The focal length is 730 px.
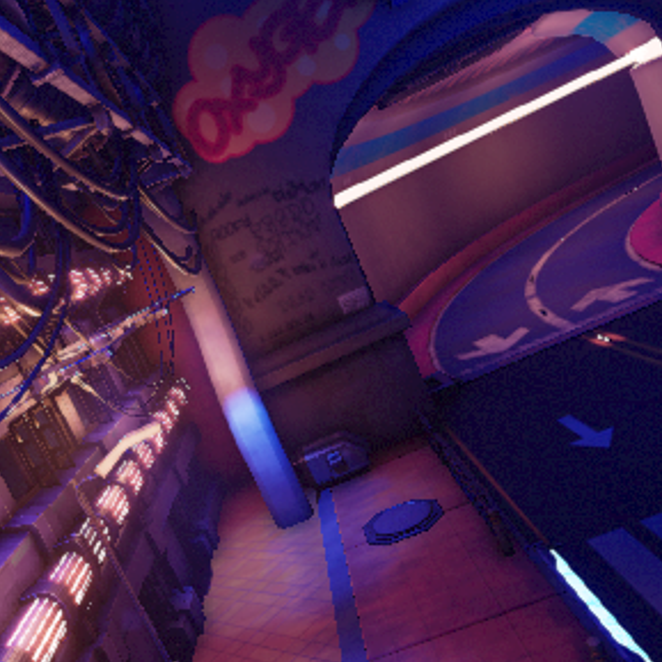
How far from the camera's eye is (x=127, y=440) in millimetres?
11258

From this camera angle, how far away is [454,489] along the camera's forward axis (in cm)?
1980

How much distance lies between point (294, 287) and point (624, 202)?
35.6m

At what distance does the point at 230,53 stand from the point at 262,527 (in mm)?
14672

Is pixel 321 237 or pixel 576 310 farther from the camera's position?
pixel 576 310

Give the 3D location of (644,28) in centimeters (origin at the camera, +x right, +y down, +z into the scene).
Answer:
(1120, -1094, 3122)

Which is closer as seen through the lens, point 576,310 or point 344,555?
point 344,555

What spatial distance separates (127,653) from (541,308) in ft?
89.1

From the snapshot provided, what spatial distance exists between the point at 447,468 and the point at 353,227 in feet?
75.9

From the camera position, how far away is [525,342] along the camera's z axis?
31.2 m

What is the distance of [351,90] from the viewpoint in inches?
942

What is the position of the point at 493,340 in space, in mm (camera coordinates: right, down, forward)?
(6702, 601, 33471)

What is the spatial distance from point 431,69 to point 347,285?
9949mm

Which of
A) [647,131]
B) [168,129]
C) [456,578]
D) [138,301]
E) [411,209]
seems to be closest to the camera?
[456,578]

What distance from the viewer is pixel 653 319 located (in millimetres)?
27534

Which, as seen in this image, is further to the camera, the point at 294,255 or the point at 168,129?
the point at 294,255

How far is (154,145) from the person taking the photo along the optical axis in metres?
15.4

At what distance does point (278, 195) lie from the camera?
79.2 feet

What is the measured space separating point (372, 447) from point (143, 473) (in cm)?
1018

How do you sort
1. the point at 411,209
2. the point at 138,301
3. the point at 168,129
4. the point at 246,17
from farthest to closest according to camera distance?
the point at 411,209
the point at 138,301
the point at 246,17
the point at 168,129

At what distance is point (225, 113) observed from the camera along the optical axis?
23.7 m

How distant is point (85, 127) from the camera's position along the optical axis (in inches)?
411

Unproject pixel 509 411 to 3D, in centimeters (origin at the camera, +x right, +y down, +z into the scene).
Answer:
(544, 268, 2438)
